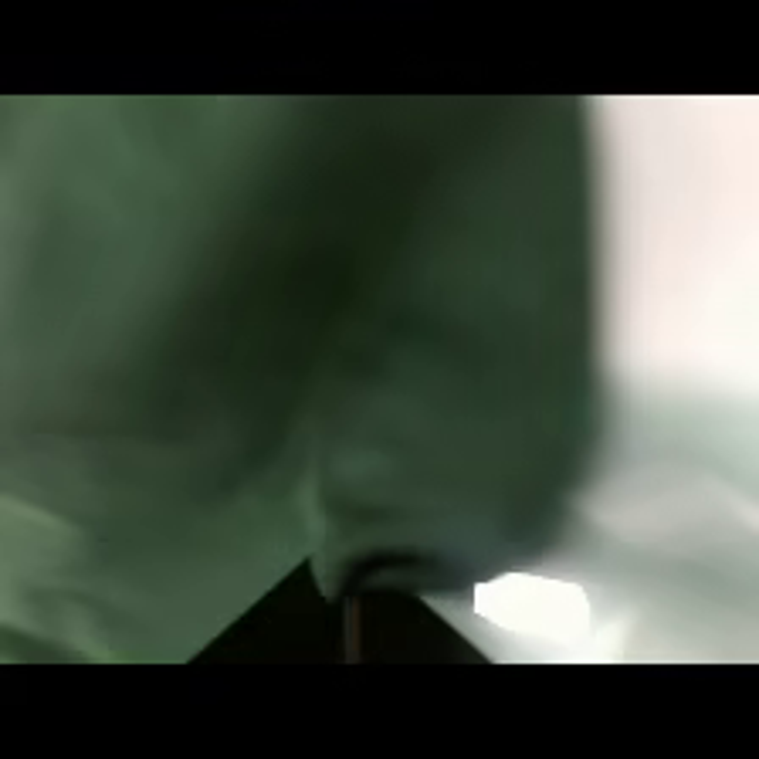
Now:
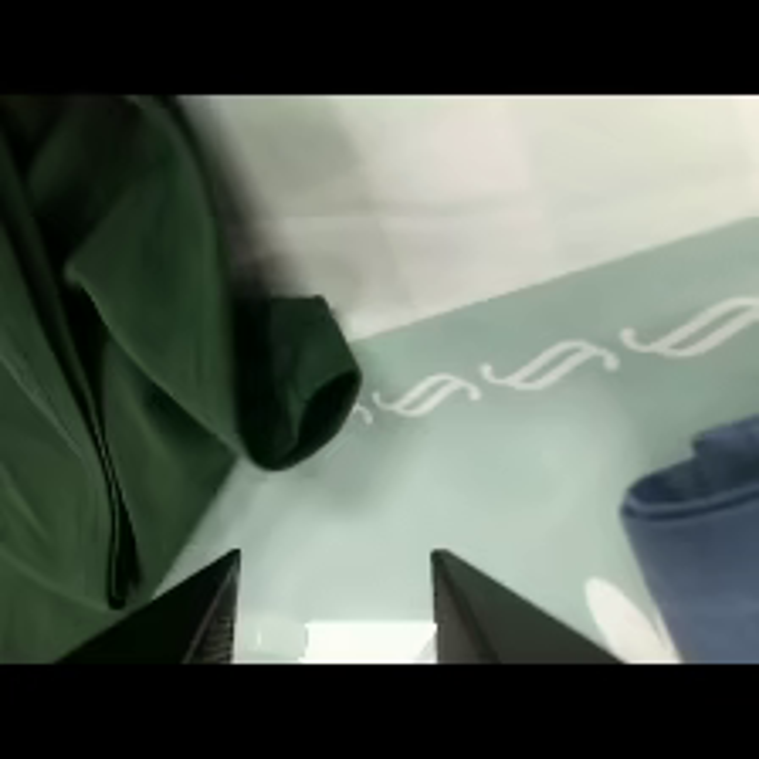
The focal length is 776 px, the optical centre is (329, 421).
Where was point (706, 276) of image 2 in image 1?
out of view
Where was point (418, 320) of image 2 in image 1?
out of view
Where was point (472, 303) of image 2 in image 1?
out of view
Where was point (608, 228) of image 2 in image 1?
out of view
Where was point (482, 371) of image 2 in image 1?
out of view
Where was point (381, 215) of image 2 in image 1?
out of view
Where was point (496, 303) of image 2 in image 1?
out of view
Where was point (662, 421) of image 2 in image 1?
out of view
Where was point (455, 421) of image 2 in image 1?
out of view
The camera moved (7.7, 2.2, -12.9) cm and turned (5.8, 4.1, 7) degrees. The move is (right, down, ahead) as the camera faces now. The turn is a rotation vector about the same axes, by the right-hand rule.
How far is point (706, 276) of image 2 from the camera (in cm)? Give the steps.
Match in image 1: out of view, so can't triangulate
Depth by eye: about 16.1 cm
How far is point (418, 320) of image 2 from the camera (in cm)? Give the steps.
Match in image 1: out of view, so can't triangulate
Depth by eye: about 20.4 cm
